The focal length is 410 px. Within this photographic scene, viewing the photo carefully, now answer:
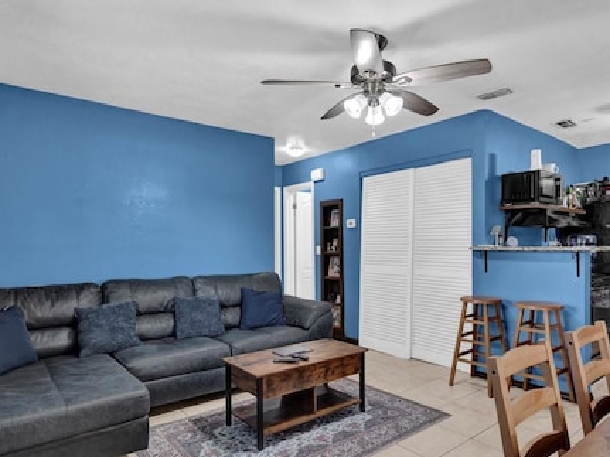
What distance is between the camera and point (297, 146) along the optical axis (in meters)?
5.36

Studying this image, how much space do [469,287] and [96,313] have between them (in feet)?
11.3

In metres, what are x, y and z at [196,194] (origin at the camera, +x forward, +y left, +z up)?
(4.57, 1.16, 0.36)

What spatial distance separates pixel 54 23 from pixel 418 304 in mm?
3984

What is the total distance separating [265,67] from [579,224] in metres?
3.82

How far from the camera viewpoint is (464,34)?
8.56 feet

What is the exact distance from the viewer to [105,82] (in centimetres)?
354

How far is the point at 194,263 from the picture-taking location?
4.53 meters

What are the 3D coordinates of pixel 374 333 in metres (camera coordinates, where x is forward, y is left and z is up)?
(5.05, -0.88, -1.32)

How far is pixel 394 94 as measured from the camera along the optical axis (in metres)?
2.79

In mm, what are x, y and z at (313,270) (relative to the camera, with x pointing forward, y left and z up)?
(6382, -150, -669)

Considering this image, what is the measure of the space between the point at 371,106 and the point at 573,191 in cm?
302

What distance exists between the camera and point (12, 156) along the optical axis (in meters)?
3.60

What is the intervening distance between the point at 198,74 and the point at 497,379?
3.05m

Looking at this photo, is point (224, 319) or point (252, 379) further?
point (224, 319)

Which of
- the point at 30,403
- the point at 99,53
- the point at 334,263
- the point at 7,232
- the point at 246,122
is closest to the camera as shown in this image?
the point at 30,403

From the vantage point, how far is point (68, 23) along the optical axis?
263cm

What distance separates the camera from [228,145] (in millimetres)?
4833

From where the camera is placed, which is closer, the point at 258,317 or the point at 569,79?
the point at 569,79

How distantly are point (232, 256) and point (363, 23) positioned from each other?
3.03 m

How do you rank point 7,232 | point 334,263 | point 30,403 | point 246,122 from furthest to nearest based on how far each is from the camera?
point 334,263, point 246,122, point 7,232, point 30,403

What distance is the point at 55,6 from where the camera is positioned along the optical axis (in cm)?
245

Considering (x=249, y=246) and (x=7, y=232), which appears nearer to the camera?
(x=7, y=232)
